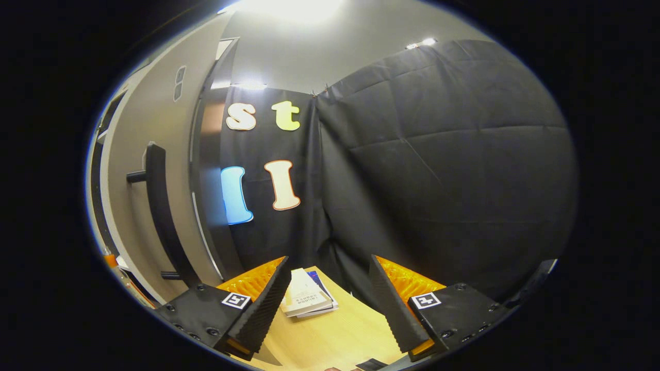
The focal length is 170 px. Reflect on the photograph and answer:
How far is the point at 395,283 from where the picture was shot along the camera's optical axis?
8.9cm

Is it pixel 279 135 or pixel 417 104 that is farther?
pixel 279 135

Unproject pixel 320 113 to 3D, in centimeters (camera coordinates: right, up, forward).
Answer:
(-7.9, 62.9, 106.9)

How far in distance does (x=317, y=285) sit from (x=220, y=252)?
39.6cm

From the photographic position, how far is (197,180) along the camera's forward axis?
0.748ft

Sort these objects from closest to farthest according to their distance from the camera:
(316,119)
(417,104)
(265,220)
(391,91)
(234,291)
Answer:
(234,291) → (417,104) → (391,91) → (265,220) → (316,119)

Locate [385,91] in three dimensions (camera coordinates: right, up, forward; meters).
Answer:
(0.254, 0.520, 0.611)

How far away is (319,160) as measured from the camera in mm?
1061

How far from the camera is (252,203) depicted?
772 mm

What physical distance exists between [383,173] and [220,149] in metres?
0.808

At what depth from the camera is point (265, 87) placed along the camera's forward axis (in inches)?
34.91

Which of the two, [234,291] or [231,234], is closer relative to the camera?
[234,291]

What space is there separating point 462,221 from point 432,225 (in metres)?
0.123

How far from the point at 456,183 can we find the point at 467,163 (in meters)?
0.088

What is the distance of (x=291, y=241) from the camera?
90.0 centimetres

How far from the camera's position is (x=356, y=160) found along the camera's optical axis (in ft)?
2.680

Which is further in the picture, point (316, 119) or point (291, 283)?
point (316, 119)

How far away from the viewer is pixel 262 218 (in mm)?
795

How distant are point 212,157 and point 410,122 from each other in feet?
2.304

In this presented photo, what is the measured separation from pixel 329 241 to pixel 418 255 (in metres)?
0.580

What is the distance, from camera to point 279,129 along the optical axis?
938mm

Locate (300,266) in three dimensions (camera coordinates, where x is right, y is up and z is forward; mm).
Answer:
(-197, -557, 921)

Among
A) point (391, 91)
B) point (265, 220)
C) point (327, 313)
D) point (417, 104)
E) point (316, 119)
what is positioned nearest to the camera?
point (327, 313)
